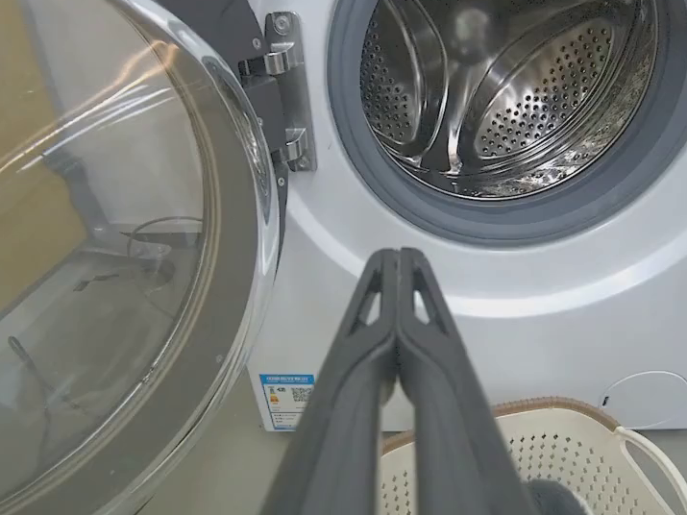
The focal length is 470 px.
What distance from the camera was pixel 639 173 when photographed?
408 millimetres

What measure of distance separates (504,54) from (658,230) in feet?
1.31

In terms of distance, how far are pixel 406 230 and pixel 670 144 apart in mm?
262

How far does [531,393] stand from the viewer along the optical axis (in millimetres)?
555

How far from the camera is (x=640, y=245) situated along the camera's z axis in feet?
1.47

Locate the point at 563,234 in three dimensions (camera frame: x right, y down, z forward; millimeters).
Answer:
(222, -22, 454)

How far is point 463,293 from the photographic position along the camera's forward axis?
1.660 feet

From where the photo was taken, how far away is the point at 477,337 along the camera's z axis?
51.5 cm

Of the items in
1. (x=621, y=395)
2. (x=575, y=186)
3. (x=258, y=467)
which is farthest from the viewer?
(x=258, y=467)

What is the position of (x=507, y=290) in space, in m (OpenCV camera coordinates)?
(0.177, 0.037, 0.497)

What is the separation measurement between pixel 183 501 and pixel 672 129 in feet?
2.29

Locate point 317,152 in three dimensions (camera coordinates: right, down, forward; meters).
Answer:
(-0.025, -0.099, 0.445)

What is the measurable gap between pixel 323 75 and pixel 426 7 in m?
0.38

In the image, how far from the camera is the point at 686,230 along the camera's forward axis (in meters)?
0.43

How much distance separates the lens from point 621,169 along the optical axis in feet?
1.38

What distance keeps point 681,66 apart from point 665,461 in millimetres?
354

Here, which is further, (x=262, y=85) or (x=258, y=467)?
(x=258, y=467)

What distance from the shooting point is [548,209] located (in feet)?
1.50

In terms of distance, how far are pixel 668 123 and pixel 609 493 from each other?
0.37 meters

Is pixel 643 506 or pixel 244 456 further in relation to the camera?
pixel 244 456

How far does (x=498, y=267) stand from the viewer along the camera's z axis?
48.6cm

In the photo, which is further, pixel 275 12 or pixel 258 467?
pixel 258 467

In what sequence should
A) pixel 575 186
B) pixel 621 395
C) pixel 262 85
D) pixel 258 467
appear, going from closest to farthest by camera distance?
1. pixel 262 85
2. pixel 575 186
3. pixel 621 395
4. pixel 258 467
